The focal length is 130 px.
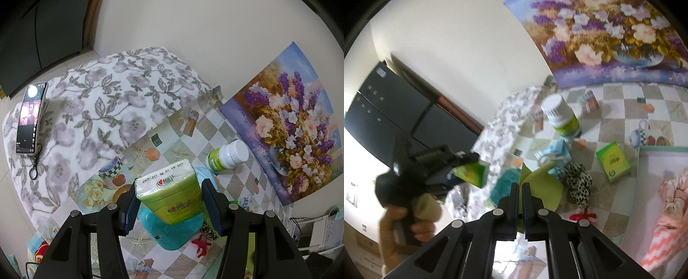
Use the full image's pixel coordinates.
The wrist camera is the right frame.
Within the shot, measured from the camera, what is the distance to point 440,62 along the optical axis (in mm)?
687

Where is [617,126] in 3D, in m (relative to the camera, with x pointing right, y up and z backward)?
(0.218, 0.055, -0.227)

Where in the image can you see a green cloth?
(543, 189)

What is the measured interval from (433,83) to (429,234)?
4.687ft

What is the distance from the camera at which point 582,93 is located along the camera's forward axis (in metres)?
0.348

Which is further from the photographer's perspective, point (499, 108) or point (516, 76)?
point (499, 108)

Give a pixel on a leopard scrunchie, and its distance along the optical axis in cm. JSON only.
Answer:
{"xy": [578, 182], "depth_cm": 18.8}

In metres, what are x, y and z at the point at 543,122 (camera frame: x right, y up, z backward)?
(0.079, 0.088, -0.397)

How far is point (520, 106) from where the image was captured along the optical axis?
0.557 m

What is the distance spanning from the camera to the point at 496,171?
42.8 cm

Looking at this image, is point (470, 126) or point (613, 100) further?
point (470, 126)

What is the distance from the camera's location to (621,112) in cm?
23.1

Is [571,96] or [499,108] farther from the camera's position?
[499,108]

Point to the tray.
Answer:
(647, 193)

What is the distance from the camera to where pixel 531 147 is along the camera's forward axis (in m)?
0.378

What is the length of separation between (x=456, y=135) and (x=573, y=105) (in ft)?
4.423

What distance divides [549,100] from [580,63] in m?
0.211

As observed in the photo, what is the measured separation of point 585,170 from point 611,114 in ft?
0.544

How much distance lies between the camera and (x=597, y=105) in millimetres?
290

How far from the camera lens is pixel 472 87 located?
0.876 m
